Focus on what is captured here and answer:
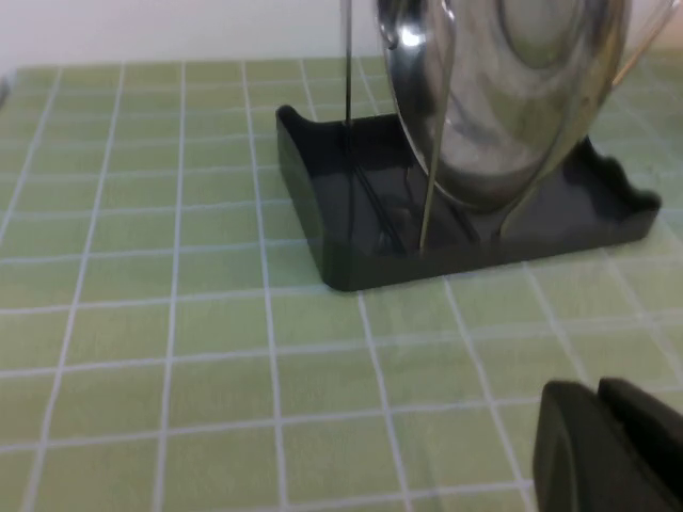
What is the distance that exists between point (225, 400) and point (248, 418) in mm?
15

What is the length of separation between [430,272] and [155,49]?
341 millimetres

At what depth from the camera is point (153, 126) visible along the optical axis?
1.566 feet

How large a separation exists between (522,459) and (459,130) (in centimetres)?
16.9

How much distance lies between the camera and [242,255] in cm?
36.9

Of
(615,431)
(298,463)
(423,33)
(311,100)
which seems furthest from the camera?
(311,100)

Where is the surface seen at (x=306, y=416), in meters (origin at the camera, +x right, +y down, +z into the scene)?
(-0.014, 0.068, 0.288)

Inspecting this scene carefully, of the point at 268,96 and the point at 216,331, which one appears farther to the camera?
the point at 268,96

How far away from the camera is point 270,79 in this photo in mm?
543

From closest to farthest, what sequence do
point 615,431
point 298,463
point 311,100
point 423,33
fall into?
point 615,431, point 298,463, point 423,33, point 311,100

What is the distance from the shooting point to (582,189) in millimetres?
433

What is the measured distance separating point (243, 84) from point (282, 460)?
0.35m

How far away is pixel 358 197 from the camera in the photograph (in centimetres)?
41.7

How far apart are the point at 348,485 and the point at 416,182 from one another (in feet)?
0.75

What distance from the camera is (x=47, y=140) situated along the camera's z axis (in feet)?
1.51

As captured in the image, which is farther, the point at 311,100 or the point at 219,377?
the point at 311,100

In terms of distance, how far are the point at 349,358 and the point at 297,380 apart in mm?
28

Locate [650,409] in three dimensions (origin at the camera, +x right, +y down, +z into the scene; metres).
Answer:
(0.047, 0.022, 0.098)

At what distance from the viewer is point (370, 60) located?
580mm

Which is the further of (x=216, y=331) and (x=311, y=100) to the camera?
(x=311, y=100)

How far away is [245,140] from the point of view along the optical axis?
0.47 m

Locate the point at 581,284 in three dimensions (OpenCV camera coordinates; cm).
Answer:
(13.6, 1.1, 36.1)

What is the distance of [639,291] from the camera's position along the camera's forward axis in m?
0.36
